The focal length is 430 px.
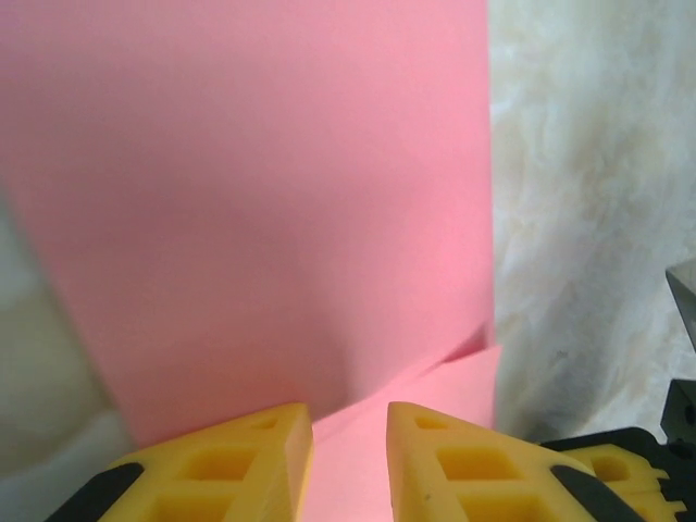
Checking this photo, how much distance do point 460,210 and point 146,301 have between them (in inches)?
2.93

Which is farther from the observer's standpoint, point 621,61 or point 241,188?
point 621,61

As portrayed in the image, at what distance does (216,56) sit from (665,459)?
0.15 m

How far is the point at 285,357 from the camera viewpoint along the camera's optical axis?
0.09 metres

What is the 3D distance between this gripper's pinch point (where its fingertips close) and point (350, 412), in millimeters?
8

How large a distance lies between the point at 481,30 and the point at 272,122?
56mm

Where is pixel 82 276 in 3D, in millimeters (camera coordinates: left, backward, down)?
(37, -61, 2)

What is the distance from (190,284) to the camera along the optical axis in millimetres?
70

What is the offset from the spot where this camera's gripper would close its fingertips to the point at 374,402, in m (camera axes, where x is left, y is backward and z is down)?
(-0.007, -0.012, 0.000)

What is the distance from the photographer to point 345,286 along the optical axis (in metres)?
0.09

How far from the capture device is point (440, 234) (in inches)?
4.09

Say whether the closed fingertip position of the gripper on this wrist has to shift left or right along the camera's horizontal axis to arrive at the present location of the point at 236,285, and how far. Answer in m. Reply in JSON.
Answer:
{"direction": "left", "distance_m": 0.019}

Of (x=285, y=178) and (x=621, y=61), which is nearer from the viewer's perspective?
(x=285, y=178)

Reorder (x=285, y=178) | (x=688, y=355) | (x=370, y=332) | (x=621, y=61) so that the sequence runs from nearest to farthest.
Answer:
(x=285, y=178), (x=370, y=332), (x=621, y=61), (x=688, y=355)

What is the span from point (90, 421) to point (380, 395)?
6.3cm

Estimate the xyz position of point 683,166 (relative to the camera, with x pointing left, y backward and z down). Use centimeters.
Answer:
(-15.4, -19.1, -4.4)

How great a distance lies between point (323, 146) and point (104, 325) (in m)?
0.05

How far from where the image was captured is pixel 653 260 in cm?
19.9

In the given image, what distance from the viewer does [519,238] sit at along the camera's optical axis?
0.410 feet

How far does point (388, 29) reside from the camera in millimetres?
80

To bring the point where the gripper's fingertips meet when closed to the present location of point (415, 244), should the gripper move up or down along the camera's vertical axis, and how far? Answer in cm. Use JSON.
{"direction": "up", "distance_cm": 3.9}

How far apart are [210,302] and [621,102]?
0.15 m

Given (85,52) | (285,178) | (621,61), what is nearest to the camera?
(85,52)

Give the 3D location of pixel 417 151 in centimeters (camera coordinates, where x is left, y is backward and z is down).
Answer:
(-1.6, -9.2, -2.4)

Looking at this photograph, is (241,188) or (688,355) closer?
(241,188)

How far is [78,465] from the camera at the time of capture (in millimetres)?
67

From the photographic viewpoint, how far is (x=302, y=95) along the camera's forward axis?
0.240 ft
